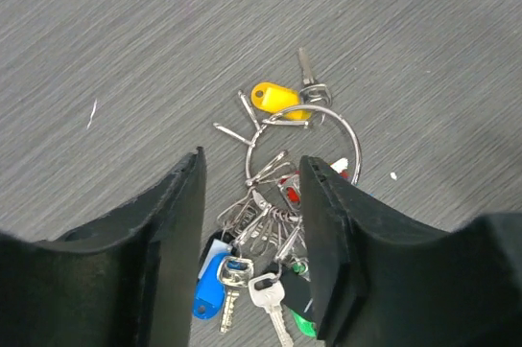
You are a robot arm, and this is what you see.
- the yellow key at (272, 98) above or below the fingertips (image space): above
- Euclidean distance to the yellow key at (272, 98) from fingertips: 0.138 metres
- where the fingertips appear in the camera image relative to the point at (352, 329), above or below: above
